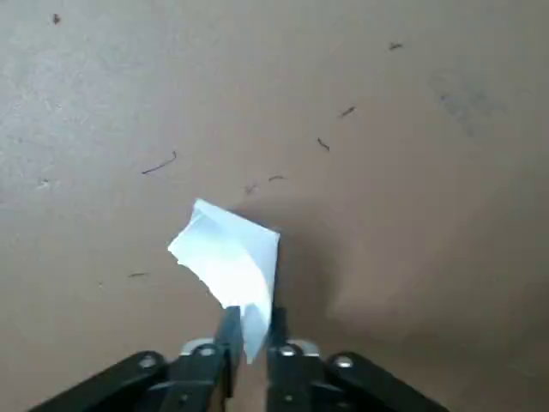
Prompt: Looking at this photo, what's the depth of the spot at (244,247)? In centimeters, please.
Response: 14.8 cm.

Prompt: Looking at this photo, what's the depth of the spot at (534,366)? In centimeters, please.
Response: 16.8 cm.

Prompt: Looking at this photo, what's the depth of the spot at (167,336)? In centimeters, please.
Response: 17.8 cm.

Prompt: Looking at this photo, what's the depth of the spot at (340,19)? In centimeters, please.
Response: 15.4 cm.

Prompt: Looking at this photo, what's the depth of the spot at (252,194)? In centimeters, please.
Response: 16.6 cm.

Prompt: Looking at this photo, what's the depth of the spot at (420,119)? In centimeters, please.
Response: 15.7 cm.

